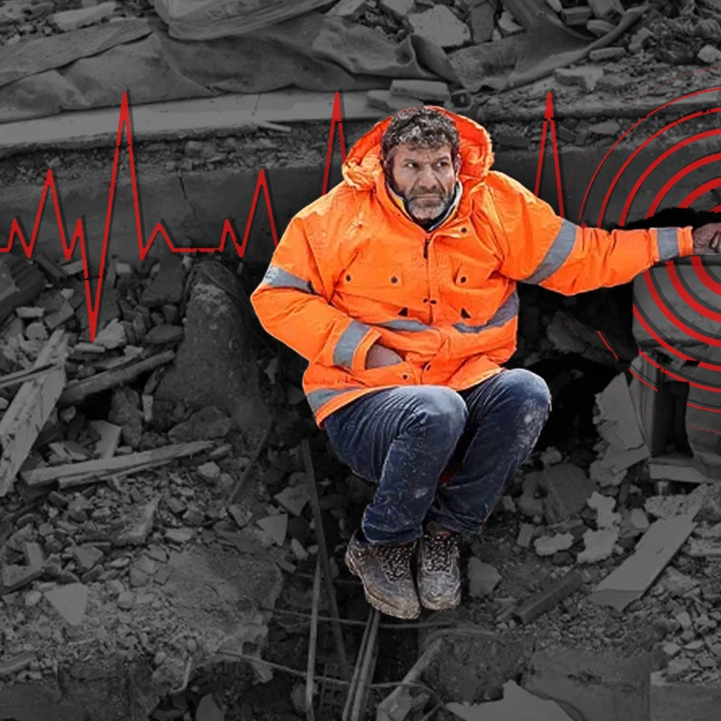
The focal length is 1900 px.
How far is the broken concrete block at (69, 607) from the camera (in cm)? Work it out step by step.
Endpoints: (45, 596), (88, 596)
Physical size ≈ 14.3 cm
Size in pixels = 88 − 45 = 43 px
Depth = focal length × physical size ÷ size in pixels = 1900 × 14.3 ÷ 43 = 631.9 cm
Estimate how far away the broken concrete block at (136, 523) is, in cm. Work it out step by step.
Endpoints: (159, 498), (119, 547)
Physical size ≈ 21.6 cm
Size in pixels = √((159 − 119)² + (547 − 498)²) = 63 px
Depth = focal length × physical size ÷ size in pixels = 1900 × 21.6 ÷ 63 = 651.4 cm
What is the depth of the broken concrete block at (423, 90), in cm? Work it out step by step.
Endpoints: (389, 89), (450, 93)
Physical size ≈ 22.6 cm
Size in pixels = √((450 − 389)² + (93 − 89)²) = 61 px
Depth = focal length × physical size ÷ size in pixels = 1900 × 22.6 ÷ 61 = 703.9 cm
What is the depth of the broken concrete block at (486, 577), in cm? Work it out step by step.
Endpoints: (476, 557), (476, 598)
Physical size ≈ 14.4 cm
Size in pixels = 598 − 557 = 41 px
Depth = focal length × physical size ÷ size in pixels = 1900 × 14.4 ÷ 41 = 667.3 cm
